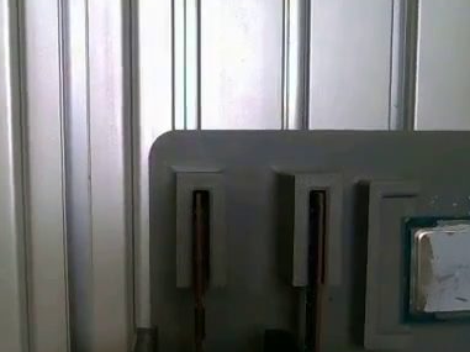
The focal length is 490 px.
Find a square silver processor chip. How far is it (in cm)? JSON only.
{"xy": [457, 261], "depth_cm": 16.1}
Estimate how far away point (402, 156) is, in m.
0.168
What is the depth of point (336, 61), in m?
0.173
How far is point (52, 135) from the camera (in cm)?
17.4
